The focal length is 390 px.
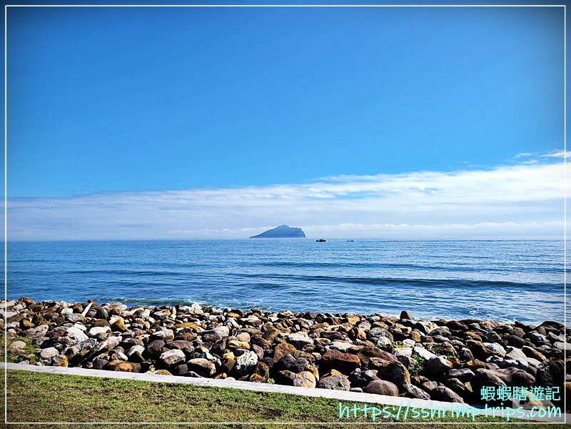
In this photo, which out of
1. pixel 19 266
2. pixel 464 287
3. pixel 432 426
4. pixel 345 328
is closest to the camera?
pixel 432 426

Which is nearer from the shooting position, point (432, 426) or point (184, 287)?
point (432, 426)

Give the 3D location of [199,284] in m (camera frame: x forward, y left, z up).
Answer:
(18.14, 4.00, -3.23)

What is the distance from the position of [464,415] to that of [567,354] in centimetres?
260

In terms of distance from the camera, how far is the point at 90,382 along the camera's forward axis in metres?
4.29

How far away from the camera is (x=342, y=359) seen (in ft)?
17.6

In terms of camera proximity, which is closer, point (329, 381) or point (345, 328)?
point (329, 381)

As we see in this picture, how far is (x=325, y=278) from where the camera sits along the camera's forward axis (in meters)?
19.0

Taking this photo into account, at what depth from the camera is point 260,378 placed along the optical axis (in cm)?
505

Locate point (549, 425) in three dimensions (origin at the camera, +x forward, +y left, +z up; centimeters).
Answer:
(368, -249, -198)

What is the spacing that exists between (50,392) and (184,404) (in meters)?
1.47

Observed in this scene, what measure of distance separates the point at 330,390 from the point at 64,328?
19.7ft

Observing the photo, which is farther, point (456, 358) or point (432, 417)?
point (456, 358)

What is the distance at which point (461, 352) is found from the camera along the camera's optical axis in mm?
6637

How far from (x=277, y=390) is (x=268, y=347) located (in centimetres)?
238

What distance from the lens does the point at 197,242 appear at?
49.2 metres

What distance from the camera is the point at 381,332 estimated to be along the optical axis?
766cm

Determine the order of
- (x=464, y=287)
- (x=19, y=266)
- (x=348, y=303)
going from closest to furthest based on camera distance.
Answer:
(x=348, y=303), (x=464, y=287), (x=19, y=266)

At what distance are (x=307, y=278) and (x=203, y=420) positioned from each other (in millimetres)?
15801

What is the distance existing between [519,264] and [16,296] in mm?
23611

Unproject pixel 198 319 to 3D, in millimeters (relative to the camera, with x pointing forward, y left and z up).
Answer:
(10148, 2272, -2718)

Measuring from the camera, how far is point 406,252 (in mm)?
28750

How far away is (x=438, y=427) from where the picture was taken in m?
3.52
